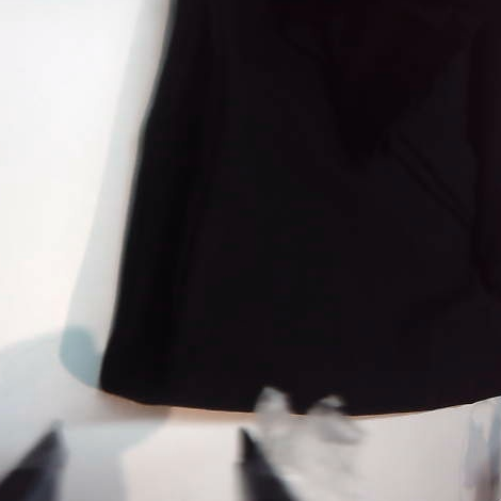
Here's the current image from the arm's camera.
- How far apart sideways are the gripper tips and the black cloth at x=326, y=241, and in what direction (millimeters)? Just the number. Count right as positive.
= 69
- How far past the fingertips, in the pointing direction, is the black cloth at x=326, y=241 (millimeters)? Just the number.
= 137
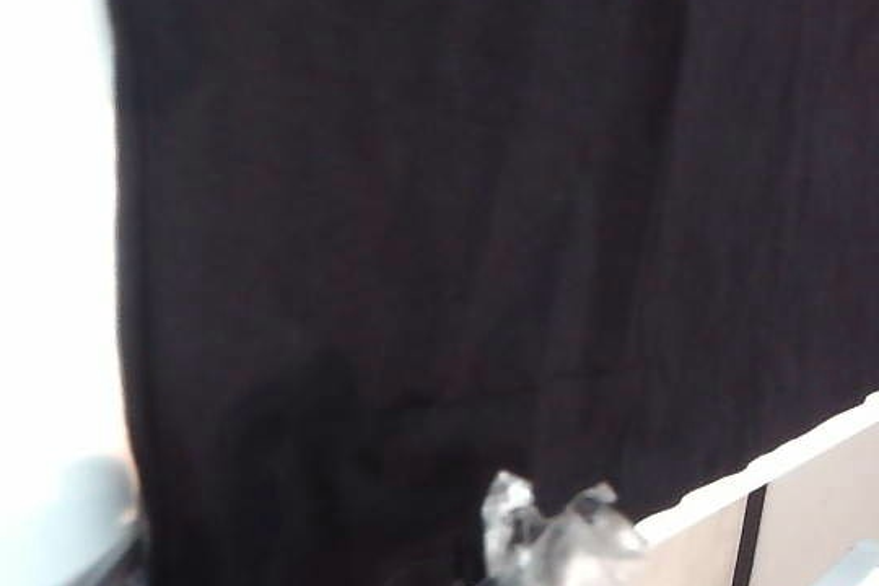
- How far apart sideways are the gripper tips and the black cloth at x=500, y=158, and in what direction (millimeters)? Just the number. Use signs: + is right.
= 32
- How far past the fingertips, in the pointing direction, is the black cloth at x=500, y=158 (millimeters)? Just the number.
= 62
